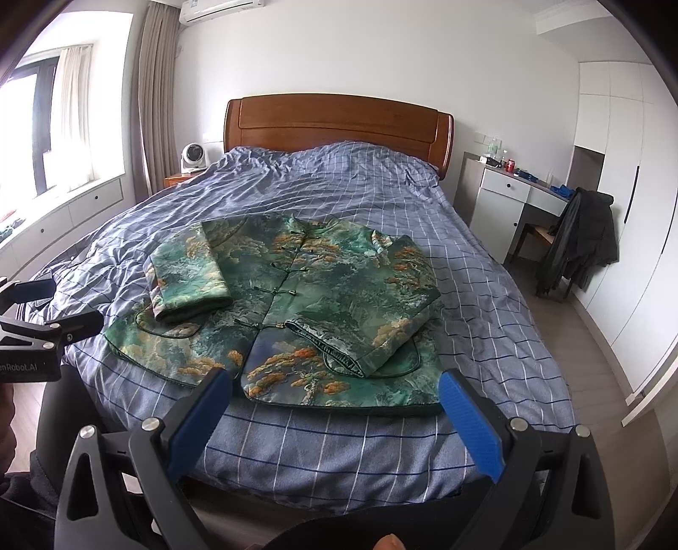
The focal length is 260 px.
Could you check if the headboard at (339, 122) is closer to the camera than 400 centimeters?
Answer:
Yes
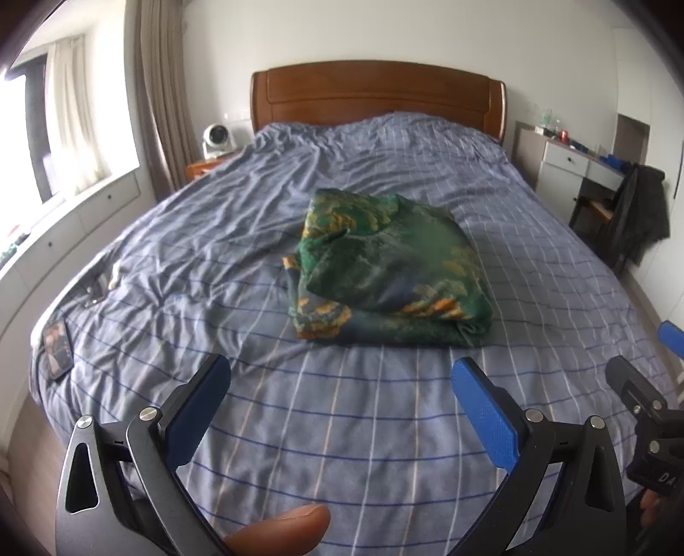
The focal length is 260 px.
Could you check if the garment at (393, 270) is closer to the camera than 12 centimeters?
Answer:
No
